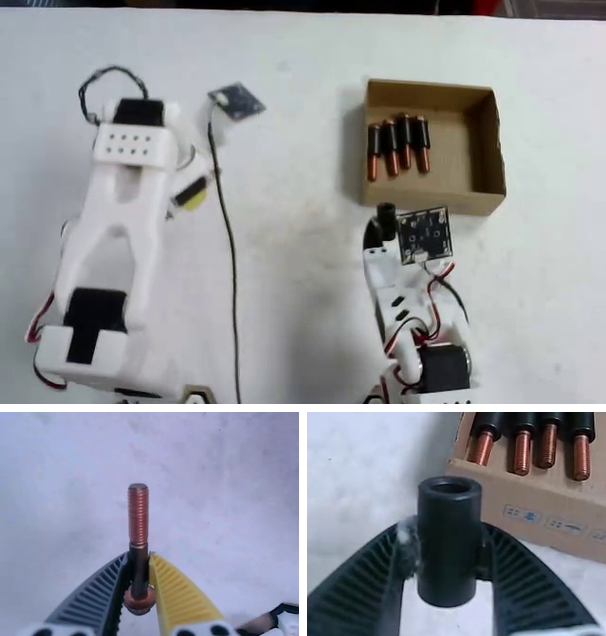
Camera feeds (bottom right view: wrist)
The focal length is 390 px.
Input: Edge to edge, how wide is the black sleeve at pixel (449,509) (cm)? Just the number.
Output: 2.0
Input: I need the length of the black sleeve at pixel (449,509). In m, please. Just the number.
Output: 0.042
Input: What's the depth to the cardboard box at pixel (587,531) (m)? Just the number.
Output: 0.186
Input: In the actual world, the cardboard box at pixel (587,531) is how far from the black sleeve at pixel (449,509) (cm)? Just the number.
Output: 9.6
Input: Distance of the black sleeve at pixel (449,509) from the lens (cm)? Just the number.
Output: 11.5
